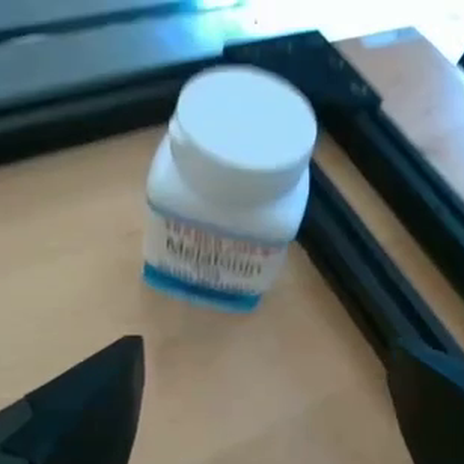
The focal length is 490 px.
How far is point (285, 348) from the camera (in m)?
0.193
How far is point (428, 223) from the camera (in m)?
0.225
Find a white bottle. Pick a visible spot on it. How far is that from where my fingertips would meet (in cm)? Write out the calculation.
Where the fingertips would meet: at (276, 355), depth ≈ 10.9 cm
White bottle: at (229, 167), depth ≈ 12.6 cm
Forward = object depth - fingertip depth = 12.6 - 10.9 = 1.7 cm
Right of the fingertips ≈ -1.0 cm
Down from the fingertips ≈ -4.5 cm
Straight-line distance = √(forward² + right² + down²) = √(1.7² + (-1.0)² + (-4.5)²) = 4.9 cm
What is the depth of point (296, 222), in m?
0.148
